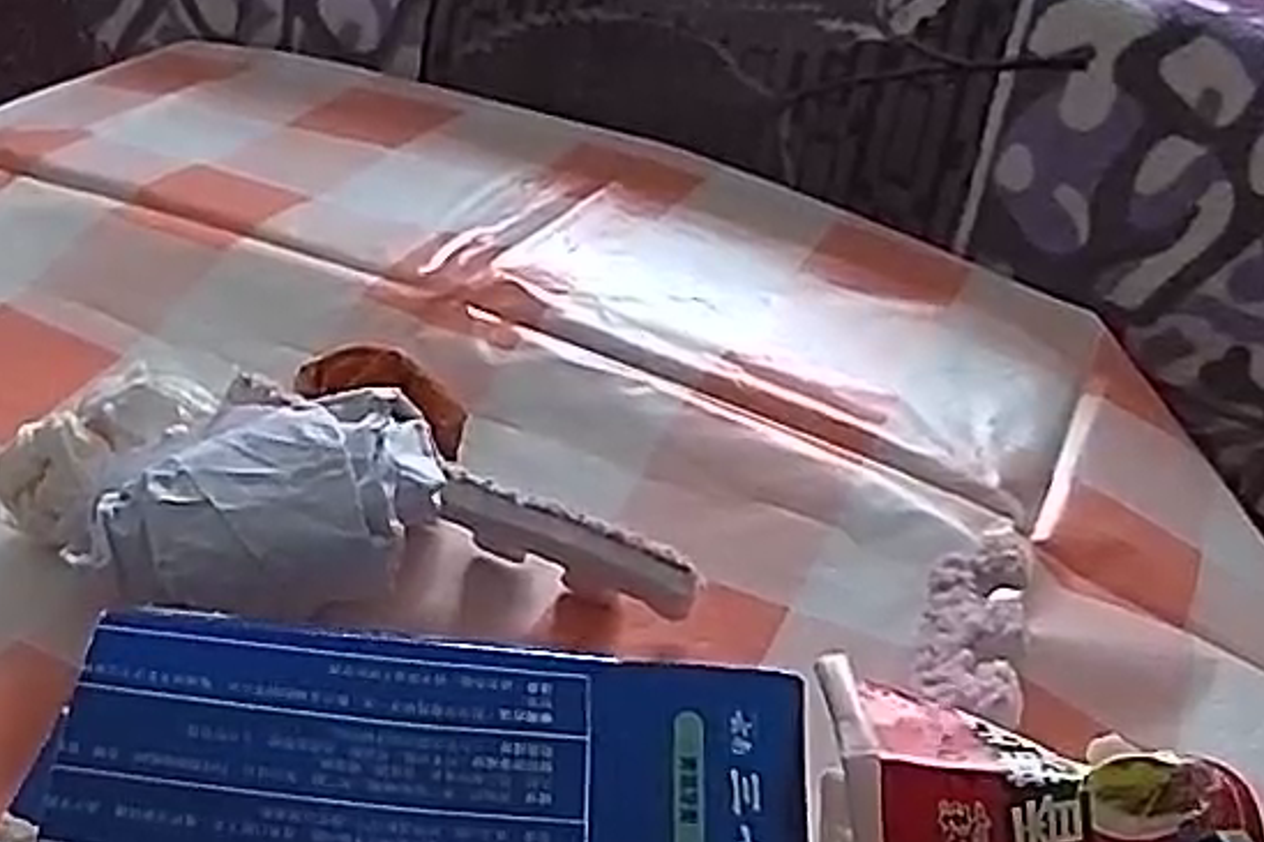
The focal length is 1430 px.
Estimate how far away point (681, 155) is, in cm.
59.0
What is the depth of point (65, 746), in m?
0.252
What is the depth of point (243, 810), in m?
0.253
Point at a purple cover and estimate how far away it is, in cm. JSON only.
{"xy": [1124, 17], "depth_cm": 54.5}
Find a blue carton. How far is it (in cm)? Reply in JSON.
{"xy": [432, 776], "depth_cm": 26.4}
